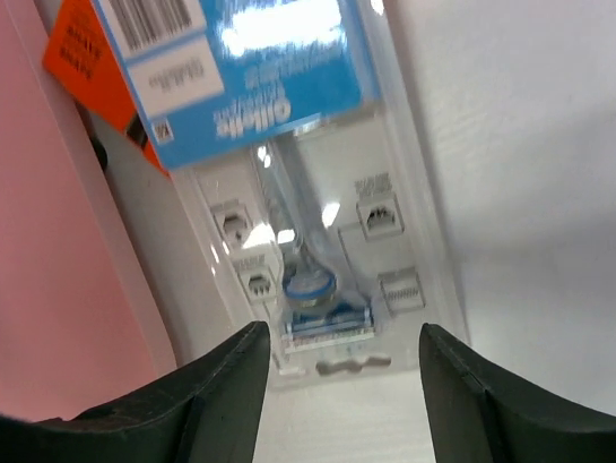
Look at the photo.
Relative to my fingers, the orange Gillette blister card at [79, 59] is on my left.
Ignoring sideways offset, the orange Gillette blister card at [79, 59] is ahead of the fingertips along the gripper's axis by 11.4 cm.
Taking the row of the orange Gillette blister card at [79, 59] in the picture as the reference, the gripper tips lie below it.
